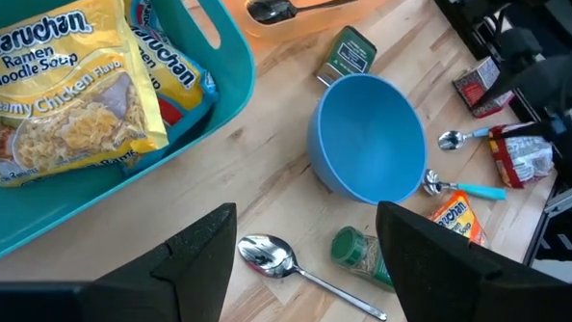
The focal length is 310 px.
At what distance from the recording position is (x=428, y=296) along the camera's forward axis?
0.077 meters

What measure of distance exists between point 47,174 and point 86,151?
4.1 cm

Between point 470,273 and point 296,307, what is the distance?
0.304 metres

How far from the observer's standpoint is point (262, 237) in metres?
0.330

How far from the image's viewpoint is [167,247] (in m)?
0.071

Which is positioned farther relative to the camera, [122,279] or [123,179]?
[123,179]

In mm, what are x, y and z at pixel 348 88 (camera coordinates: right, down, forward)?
(71, -84, 362)

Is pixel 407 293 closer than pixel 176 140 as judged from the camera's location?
Yes

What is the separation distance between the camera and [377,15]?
19.69 inches

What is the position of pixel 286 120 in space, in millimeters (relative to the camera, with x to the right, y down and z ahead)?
(0, -49, 382)

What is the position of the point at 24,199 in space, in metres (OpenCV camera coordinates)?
(-0.219, 0.032, 0.254)

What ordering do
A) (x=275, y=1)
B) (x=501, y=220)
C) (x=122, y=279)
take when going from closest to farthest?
(x=122, y=279) → (x=275, y=1) → (x=501, y=220)

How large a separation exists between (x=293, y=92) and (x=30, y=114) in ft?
0.878

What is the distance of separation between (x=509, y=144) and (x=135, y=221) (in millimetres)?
567

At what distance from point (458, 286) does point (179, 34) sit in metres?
0.304

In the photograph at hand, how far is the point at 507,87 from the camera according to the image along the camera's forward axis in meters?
0.430

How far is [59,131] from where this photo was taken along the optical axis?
227 mm

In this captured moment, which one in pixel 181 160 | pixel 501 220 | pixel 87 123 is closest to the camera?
pixel 87 123

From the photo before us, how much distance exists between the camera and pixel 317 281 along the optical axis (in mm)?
345

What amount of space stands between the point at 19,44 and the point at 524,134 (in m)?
0.559

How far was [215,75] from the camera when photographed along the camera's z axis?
0.285 meters

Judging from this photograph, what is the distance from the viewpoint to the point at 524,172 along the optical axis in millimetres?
516

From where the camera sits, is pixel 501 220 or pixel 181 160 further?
pixel 501 220
